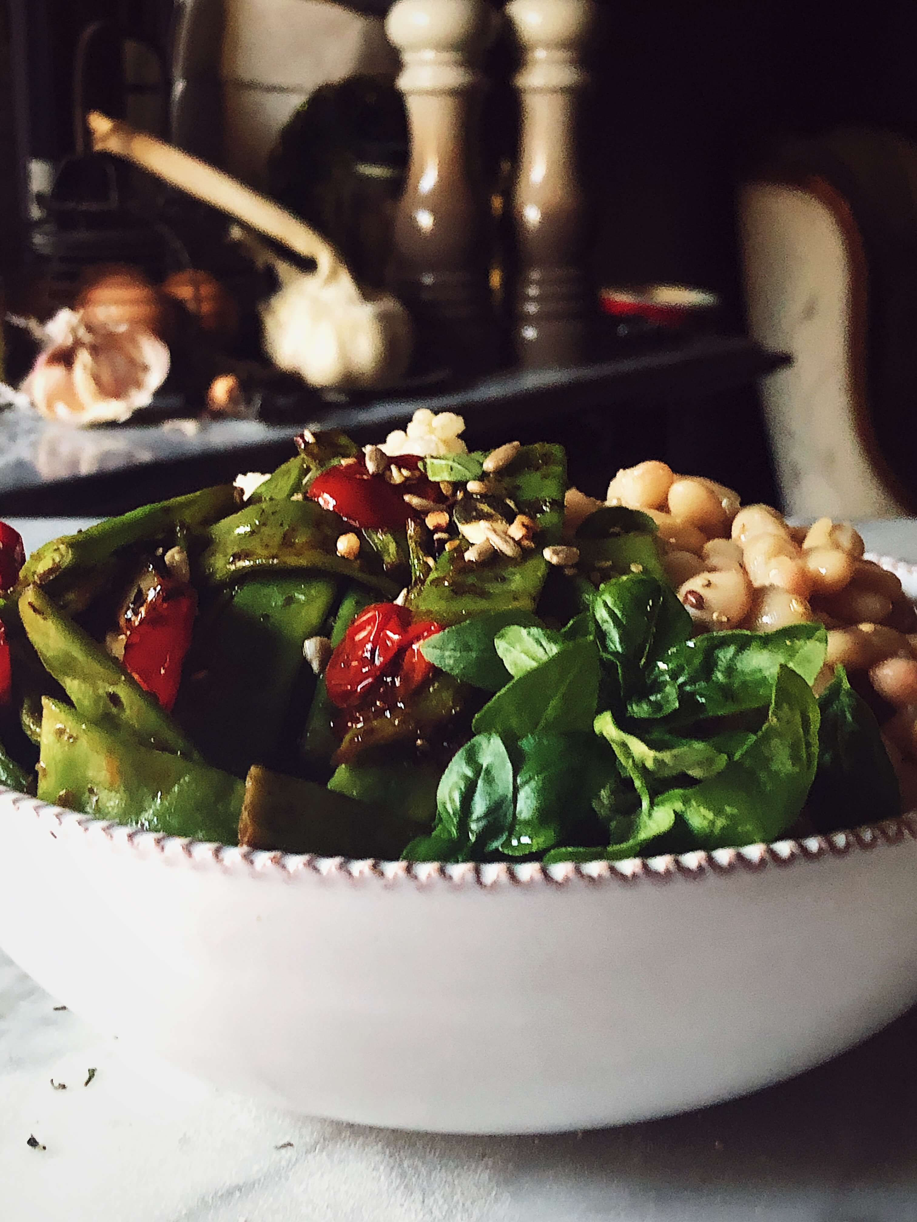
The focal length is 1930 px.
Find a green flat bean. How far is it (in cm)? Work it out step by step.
Location: (133, 782)
Edges: (43, 748), (236, 819)
Size in the image = √((236 - 43)² + (819 - 748)²) = 206 px
True size ≈ 4.4 cm
Distance = focal length · true size / size in the image = 1930 · 4.4 / 206 = 41.2 cm
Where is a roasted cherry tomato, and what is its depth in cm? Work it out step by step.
Location: (162, 639)
Edges: (152, 694), (171, 579)
Size in the image = √((171 - 152)² + (694 - 579)²) = 117 px
True size ≈ 2.7 cm
Distance = focal length · true size / size in the image = 1930 · 2.7 / 117 = 44.5 cm
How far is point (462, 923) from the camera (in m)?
0.37
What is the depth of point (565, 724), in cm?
39.9
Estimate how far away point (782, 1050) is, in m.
0.40
